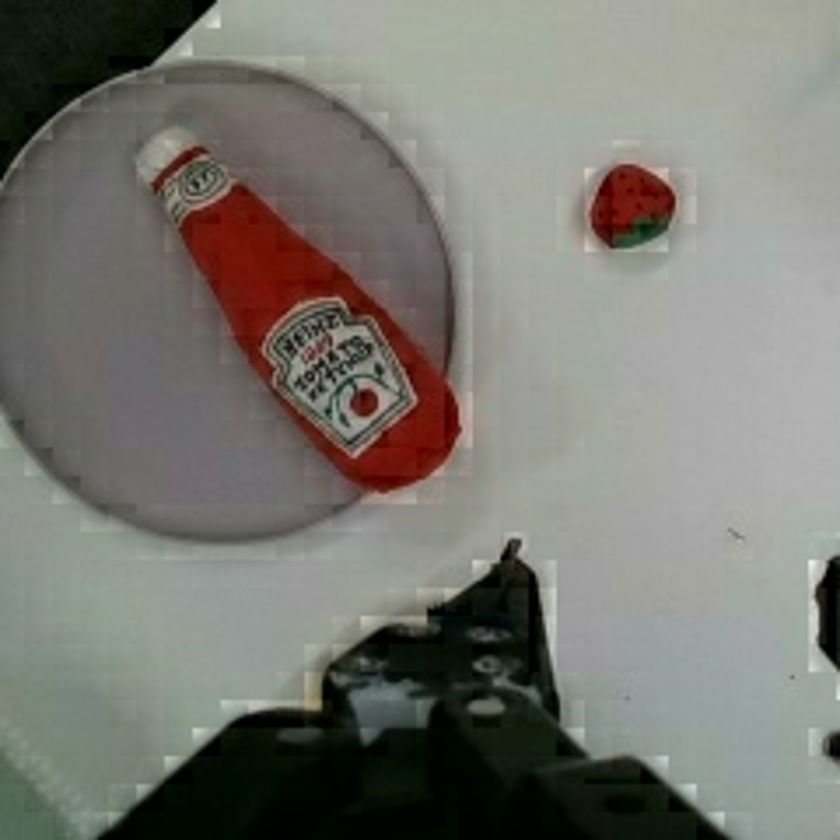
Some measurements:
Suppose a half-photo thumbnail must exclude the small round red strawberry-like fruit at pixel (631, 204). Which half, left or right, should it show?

left

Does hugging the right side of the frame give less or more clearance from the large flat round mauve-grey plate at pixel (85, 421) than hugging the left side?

more

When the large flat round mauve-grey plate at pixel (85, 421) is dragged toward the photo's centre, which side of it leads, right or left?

right

